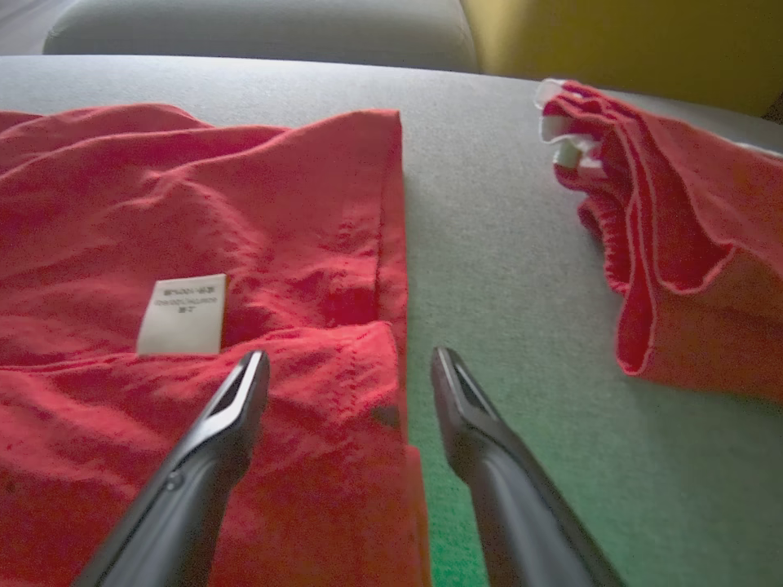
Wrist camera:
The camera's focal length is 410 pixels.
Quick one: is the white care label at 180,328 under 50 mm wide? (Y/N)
Y

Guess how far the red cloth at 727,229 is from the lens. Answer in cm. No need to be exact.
~12 cm

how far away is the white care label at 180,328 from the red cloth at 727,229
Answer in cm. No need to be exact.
~18 cm

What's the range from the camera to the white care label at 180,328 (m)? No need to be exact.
~0.14 m

